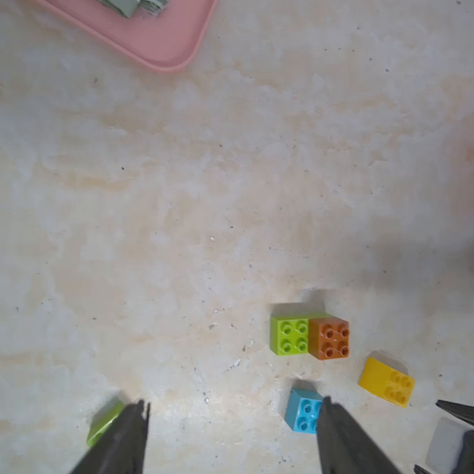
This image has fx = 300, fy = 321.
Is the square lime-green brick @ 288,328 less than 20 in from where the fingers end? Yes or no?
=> Yes.
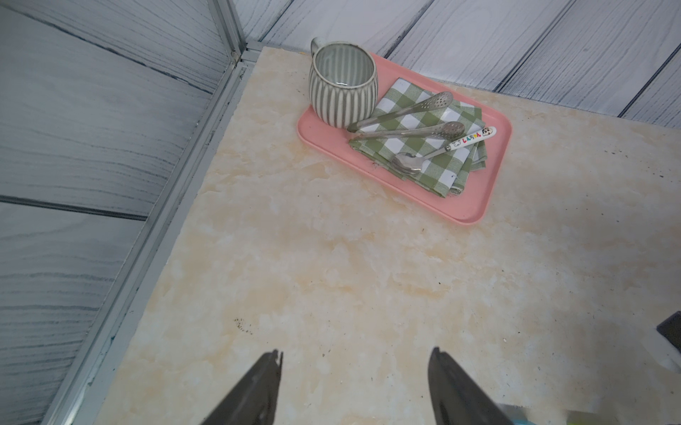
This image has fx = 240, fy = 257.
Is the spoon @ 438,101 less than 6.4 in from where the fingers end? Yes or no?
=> No.
